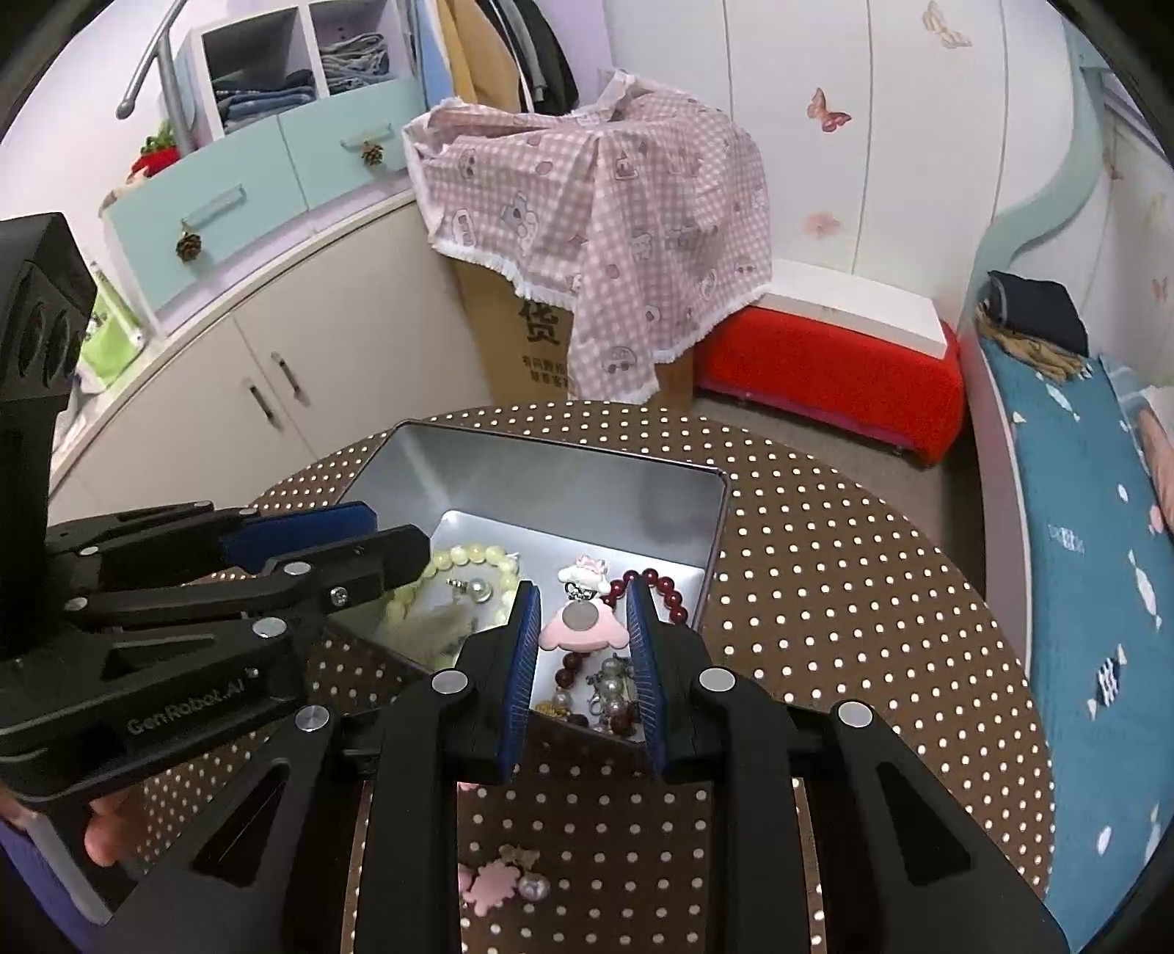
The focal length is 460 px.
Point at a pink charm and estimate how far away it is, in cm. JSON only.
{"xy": [585, 624], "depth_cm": 12.0}
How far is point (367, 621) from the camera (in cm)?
18.4
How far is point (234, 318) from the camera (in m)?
0.563
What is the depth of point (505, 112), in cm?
74.8
